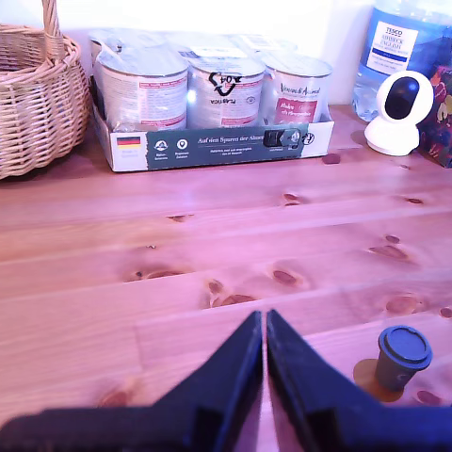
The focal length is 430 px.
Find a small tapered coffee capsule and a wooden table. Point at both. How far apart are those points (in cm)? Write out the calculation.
Small tapered coffee capsule: at (401, 358), depth ≈ 29.5 cm
Wooden table: at (223, 235), depth ≈ 44.6 cm
Difference across the image ≈ 15.2 cm
Depth difference = 44.6 − 29.5 = 15.1 cm
Distance = √(difference across the image² + depth difference²) = √(15.2² + 15.1²) = 21.4 cm
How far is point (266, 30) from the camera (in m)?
0.689
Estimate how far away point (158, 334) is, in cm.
33.5
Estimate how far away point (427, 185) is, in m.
0.597
